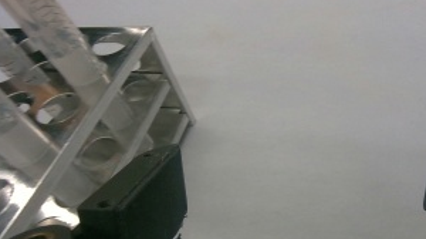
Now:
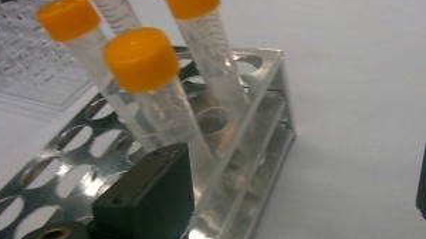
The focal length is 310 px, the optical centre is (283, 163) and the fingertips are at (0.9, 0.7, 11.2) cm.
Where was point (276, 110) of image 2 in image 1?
[157, 94]
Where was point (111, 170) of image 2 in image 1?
out of view
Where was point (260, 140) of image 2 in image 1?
[136, 127]
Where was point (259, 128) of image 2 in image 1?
[135, 115]
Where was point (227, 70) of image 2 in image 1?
[74, 49]
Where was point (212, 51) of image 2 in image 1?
[52, 29]
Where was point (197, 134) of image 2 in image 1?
[26, 122]
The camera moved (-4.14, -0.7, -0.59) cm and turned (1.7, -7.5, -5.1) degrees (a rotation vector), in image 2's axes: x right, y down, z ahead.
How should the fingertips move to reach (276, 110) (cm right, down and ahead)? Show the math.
Match in image 1: (157, 94)
Lens distortion: small
Corrected for the turn = (157, 94) rotated by (-1.7, 7.5, 5.1) degrees = (209, 98)
Shift in x = 209 - 276 = -67 px
Pixels from centre = 209 - 283 = -74 px
Depth = (focal length × move right - pixels from centre × move ahead) / shift = (310 × (-4.14) - (-74) × (-0.59)) / (-67) = (-1283.4 - 43.66) / (-67) = -1327.06 / (-67) = 19.8 cm
Right of the camera = (x - centre x) × depth / focal length = (276 - 283) × 19.8 / 310 = -0.4 cm
Down from the camera = (y - centre y) × depth / focal length = (110 - 163) × 19.8 / 310 = -3.4 cm
Offset = (right, down, depth) - fingertips = (-0.4, -3.4, 19.8) - (0.9, 0.7, 11.2) = (-1.3, -4.1, 8.6) cm
Between the fingers? no
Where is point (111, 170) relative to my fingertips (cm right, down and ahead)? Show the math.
Match in image 1: out of view, so can't triangulate
Depth by eye ≈ 14.3 cm
Right of the camera = (x - centre x) × depth / focal length = (111 - 283) × 14.3 / 310 = -7.9 cm
Down from the camera = (y - centre y) × depth / focal length = (170 - 163) × 14.3 / 310 = 0.3 cm
Offset = (right, down, depth) - fingertips = (-7.9, 0.3, 14.3) - (0.9, 0.7, 11.2) = (-8.8, -0.4, 3.1) cm
Between the fingers? no
